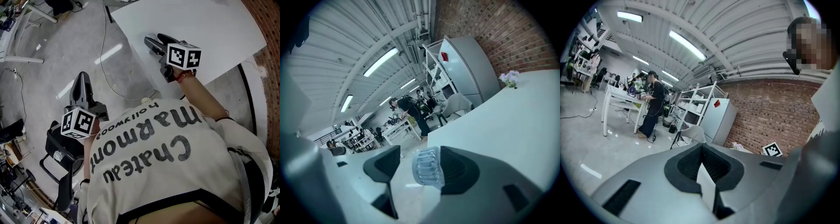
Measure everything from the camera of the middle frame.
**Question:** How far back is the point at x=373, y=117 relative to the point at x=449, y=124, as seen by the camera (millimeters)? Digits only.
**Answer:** 3880

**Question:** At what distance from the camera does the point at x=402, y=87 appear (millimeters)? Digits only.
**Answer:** 4189

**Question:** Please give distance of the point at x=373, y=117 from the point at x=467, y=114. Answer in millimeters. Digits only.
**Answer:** 5437

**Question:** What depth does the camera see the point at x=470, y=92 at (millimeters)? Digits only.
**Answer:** 838

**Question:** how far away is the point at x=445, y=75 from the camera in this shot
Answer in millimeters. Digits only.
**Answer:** 1184

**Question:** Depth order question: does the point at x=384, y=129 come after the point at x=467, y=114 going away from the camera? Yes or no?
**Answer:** Yes

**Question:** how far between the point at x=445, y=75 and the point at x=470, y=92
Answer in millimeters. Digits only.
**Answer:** 610

